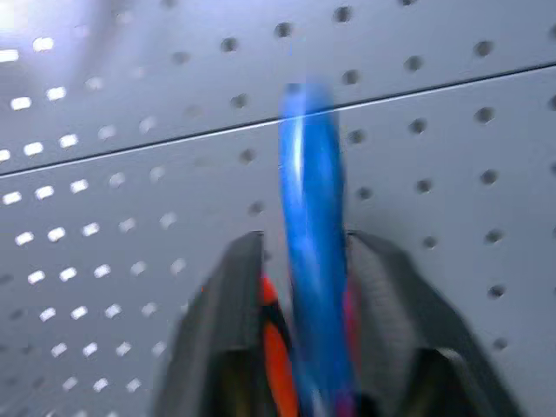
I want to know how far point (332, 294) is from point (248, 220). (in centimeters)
About 7.3 cm.

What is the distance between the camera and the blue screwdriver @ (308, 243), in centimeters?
About 9.4 cm.

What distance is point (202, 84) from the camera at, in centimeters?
About 15.1 cm.

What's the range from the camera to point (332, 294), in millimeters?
About 91 mm.

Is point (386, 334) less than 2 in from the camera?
No.

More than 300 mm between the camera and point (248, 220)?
No.

